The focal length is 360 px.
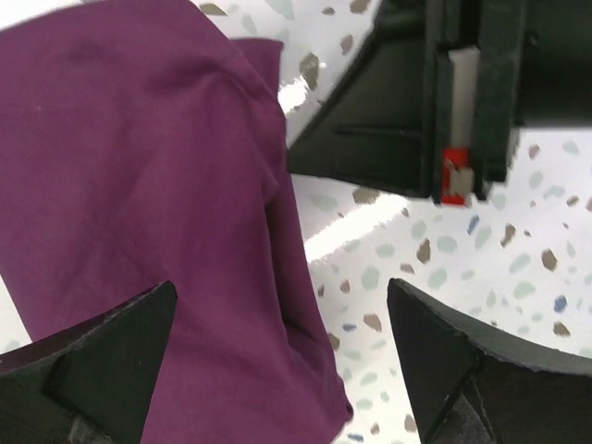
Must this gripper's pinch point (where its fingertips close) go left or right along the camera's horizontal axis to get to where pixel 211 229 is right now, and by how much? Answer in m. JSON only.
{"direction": "left", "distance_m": 0.045}

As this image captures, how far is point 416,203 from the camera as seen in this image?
0.289 metres

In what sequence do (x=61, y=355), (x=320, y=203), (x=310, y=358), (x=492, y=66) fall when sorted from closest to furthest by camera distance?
(x=61, y=355) < (x=492, y=66) < (x=310, y=358) < (x=320, y=203)

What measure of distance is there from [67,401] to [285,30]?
252 mm

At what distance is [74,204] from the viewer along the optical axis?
0.658 feet

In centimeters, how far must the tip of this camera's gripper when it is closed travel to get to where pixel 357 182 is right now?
5.5

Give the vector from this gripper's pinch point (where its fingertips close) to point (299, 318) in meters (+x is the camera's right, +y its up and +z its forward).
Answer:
(0.006, -0.042, 0.108)

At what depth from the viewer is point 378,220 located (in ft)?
0.952

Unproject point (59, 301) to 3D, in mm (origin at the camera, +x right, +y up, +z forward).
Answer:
(-144, -45, 211)

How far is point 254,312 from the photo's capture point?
8.53 inches

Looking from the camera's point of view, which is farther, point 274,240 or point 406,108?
point 274,240

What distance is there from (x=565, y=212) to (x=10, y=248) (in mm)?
401

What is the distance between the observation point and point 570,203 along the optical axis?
0.300 meters

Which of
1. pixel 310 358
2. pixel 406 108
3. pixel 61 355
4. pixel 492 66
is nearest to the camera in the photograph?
pixel 61 355

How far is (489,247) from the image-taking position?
30.4 centimetres

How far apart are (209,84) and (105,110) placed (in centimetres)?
6.0

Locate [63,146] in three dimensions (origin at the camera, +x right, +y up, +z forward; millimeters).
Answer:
(-132, 44, 198)

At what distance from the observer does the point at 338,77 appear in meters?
0.263

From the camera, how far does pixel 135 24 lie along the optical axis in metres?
0.194

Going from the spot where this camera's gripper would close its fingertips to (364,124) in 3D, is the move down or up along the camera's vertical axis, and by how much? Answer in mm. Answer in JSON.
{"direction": "up", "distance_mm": 67}

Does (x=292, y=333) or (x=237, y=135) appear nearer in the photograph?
(x=237, y=135)

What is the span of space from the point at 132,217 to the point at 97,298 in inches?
2.18

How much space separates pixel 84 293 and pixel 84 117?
0.335ft

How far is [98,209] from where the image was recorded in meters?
0.204

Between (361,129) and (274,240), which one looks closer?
(361,129)

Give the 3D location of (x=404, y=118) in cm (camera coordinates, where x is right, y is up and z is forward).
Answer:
(4.1, 4.2, 14.2)

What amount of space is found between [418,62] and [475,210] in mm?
198
